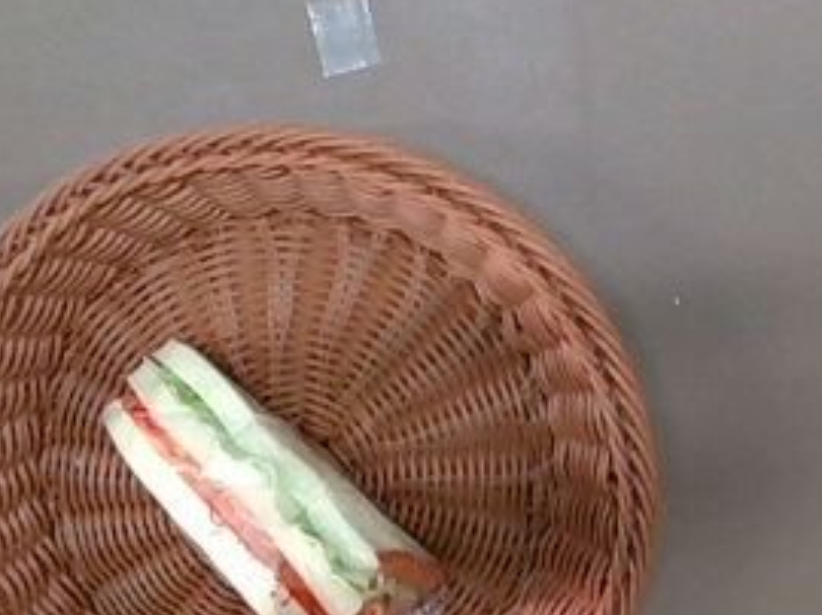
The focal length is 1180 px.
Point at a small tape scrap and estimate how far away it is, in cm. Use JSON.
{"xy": [348, 25], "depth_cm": 48.1}
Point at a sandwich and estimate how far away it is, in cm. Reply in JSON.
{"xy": [269, 503], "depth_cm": 42.9}
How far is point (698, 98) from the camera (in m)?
0.49
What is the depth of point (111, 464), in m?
0.50
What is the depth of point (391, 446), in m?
0.51
